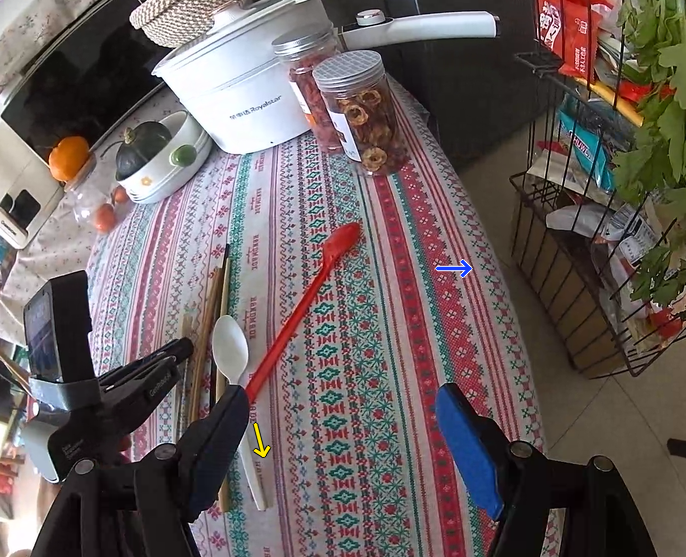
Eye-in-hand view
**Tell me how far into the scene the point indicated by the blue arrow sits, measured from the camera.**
The camera sees the point indicated by the blue arrow at a depth of 21.7 centimeters.

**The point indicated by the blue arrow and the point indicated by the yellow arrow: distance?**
A string stretched from the point indicated by the blue arrow to the point indicated by the yellow arrow would measure 20.8 centimeters.

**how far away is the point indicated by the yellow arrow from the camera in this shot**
The camera sees the point indicated by the yellow arrow at a depth of 19.6 centimeters.

